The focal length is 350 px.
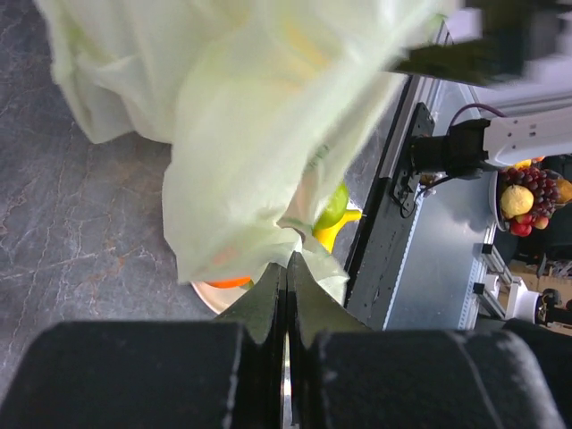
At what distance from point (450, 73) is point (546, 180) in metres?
0.892

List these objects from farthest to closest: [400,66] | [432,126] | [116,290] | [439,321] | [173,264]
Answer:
[439,321] → [432,126] → [173,264] → [116,290] → [400,66]

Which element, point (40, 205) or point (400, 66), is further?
point (40, 205)

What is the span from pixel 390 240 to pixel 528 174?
1.751ft

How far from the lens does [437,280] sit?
74.6 centimetres

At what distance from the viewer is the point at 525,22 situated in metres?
0.137

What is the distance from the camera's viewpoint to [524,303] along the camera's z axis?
3.458ft

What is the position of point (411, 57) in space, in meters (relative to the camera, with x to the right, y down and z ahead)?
(0.065, -0.086, 0.188)

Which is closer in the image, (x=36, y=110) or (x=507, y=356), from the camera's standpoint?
(x=507, y=356)

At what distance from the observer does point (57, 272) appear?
262mm

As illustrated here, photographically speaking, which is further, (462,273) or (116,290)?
(462,273)

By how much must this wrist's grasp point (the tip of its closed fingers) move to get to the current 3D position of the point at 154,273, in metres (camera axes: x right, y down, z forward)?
(-0.122, 0.033, 0.166)

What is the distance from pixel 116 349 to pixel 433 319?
2.639 feet

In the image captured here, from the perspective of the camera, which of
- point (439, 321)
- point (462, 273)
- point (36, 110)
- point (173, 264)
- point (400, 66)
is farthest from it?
point (462, 273)

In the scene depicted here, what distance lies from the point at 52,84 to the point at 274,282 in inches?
9.91

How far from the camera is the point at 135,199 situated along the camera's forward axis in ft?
0.986

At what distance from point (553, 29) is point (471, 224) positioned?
2.694ft

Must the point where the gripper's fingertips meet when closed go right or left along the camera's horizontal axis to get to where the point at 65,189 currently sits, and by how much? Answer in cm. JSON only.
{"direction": "left", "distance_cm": 16.9}

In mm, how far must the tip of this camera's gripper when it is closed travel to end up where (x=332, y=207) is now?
226

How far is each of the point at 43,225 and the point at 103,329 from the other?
10.83 inches

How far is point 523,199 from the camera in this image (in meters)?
0.864

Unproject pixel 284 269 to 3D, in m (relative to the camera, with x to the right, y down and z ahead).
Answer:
(-0.002, 0.019, 0.124)

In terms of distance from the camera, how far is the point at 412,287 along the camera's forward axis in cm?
66.6

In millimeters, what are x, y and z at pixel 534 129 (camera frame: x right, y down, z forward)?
(316, -113, 451)

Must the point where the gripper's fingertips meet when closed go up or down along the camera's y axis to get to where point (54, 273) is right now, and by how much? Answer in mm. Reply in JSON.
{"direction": "down", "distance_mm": 25}

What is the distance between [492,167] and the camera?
0.523 m

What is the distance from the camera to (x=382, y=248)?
23.00 inches
